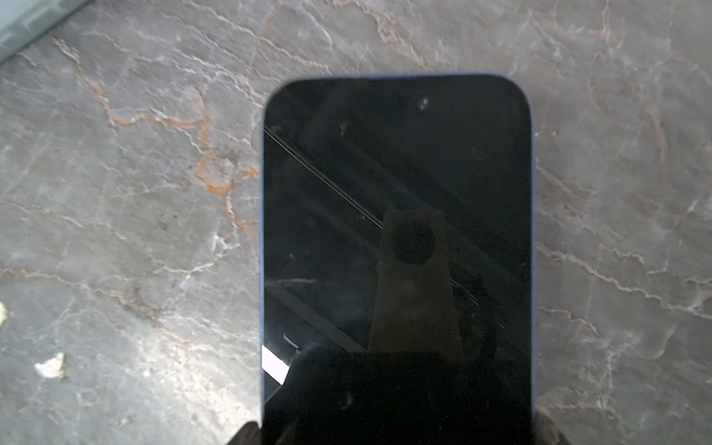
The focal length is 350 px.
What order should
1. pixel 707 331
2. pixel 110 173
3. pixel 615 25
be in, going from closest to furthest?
pixel 707 331
pixel 615 25
pixel 110 173

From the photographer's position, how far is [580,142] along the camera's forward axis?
4.74 inches

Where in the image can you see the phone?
[397, 267]

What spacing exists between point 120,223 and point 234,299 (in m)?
0.05

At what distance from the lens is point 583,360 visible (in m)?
0.11

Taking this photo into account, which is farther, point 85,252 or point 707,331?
point 85,252

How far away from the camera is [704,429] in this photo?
10.0 cm

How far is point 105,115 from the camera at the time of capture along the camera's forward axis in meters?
0.15

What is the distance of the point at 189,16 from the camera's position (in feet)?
0.50

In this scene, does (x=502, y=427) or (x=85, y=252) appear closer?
(x=502, y=427)

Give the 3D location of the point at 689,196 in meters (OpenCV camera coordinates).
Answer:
(0.117, -0.009, 0.112)

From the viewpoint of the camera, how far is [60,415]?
0.440ft

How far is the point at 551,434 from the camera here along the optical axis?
3.12 inches

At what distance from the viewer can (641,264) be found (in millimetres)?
111

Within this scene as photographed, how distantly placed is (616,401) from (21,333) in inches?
8.36

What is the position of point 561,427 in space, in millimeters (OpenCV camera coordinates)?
(69, 64, 107)

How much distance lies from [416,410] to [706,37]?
16.1cm
